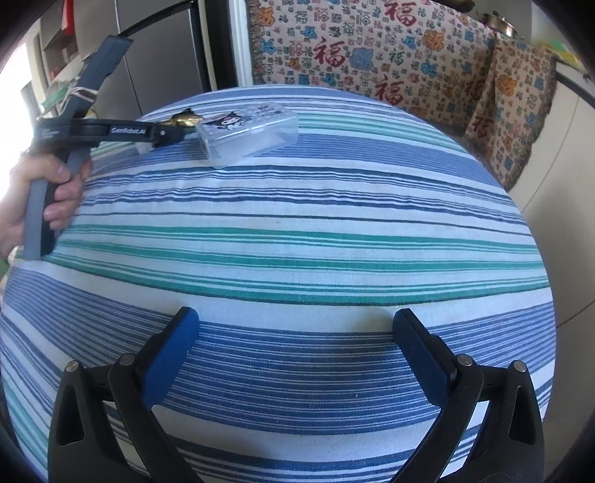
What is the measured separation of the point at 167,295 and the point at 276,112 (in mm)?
175

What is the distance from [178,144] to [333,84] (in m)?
0.753

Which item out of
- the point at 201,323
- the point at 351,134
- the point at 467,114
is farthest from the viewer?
the point at 467,114

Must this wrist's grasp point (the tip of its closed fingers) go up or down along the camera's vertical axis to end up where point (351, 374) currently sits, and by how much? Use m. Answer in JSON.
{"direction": "down", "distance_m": 0.025}

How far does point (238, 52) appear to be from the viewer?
598 millimetres

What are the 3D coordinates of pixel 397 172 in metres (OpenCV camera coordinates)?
(0.092, -0.066, 0.184)

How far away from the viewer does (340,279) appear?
0.124 meters

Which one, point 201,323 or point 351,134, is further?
point 351,134

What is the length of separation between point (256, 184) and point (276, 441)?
0.168 metres

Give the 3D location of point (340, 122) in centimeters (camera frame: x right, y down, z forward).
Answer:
(5.5, -14.7, 24.3)

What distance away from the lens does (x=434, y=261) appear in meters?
0.130

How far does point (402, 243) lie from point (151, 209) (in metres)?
0.192

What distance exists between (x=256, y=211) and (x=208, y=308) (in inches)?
2.89

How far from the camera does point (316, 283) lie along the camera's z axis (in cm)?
12.3

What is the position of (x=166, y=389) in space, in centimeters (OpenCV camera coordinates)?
(-5.0, 5.6, 6.5)

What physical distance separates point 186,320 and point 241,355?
0.031 m

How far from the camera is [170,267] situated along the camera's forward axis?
0.129 metres

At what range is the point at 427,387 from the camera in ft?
0.210

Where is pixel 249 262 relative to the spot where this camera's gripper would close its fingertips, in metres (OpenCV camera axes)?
(-0.028, -0.027, 0.002)

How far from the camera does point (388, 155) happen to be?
0.658ft

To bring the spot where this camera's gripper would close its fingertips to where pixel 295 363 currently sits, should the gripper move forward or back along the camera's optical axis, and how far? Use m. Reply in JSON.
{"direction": "back", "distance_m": 0.031}

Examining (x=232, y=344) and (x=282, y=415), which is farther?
(x=232, y=344)

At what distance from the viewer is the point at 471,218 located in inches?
6.06

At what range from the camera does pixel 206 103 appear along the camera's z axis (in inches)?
12.05

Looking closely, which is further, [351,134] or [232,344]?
[351,134]

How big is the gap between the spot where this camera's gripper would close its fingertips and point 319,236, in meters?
0.047

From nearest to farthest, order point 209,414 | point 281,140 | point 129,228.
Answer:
point 209,414 < point 129,228 < point 281,140
